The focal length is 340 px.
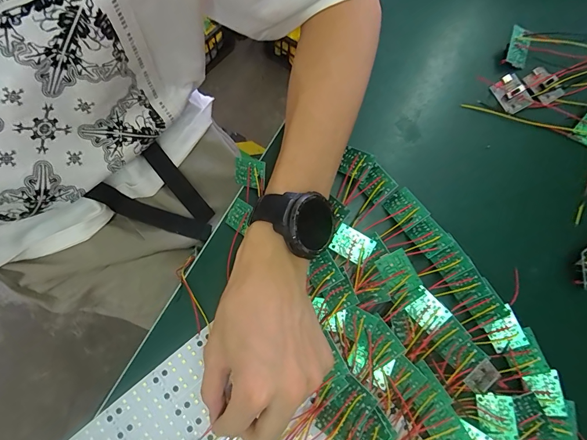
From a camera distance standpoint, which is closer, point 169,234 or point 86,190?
point 86,190

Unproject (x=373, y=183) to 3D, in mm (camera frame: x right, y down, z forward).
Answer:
(73, -34, 317)

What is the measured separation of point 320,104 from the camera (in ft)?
0.860

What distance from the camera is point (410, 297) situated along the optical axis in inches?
11.46

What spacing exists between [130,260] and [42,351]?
82.1cm

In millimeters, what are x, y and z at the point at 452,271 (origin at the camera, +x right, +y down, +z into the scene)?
(137, 45, 302)

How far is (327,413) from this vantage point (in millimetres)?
273

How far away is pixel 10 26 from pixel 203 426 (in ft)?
1.068

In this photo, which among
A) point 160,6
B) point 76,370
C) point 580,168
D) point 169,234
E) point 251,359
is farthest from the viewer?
point 76,370

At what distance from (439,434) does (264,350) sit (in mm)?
161

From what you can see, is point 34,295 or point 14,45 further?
point 34,295

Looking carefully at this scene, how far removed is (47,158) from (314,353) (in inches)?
11.55

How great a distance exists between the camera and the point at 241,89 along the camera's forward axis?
114.9 centimetres

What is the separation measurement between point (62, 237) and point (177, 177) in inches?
5.77

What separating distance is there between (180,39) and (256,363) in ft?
0.952

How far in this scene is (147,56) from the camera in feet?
1.010

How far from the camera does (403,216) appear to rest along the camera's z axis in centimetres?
31.1

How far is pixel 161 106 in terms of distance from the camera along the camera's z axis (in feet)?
1.206

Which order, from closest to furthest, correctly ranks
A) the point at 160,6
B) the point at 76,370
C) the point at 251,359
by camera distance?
1. the point at 251,359
2. the point at 160,6
3. the point at 76,370

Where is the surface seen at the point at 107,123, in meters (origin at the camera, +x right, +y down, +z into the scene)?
(-0.188, -0.097, 0.336)

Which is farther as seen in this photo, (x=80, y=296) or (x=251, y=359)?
(x=80, y=296)

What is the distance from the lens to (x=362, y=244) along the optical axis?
0.990 ft

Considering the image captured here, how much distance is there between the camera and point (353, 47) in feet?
0.890
